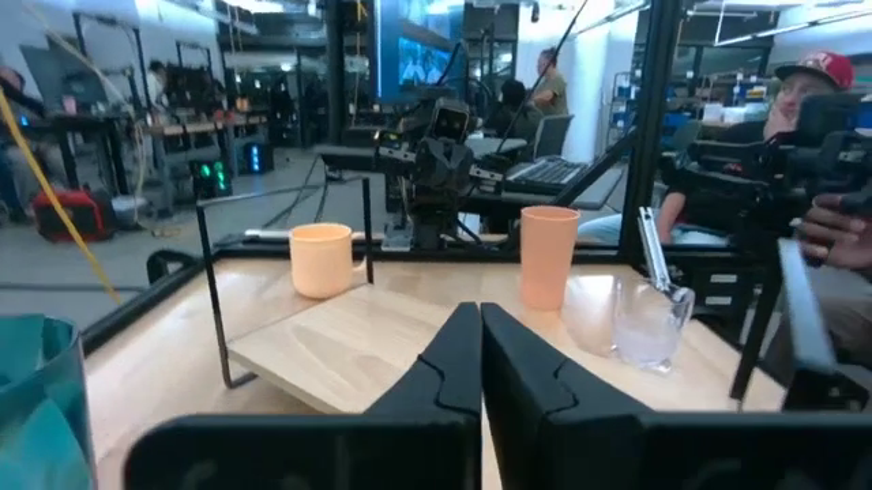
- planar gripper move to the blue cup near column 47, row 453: 18 centimetres left, 9 centimetres down
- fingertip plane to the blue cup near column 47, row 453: 5 centimetres
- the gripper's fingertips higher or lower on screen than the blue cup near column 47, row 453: higher
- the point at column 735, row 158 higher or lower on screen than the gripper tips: higher
